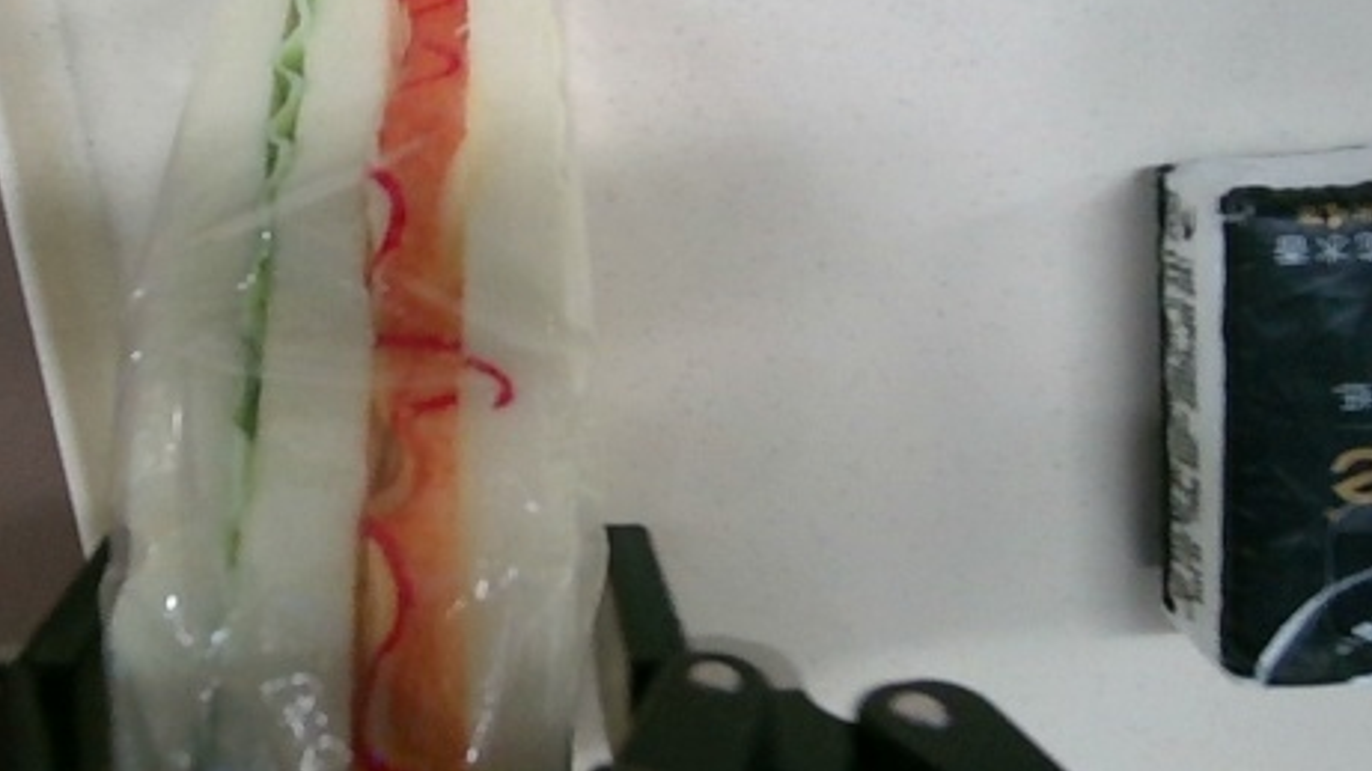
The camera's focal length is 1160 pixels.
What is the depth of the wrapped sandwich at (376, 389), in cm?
13.3
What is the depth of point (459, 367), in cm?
13.0
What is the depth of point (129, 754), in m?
0.115
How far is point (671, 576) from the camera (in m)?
0.198
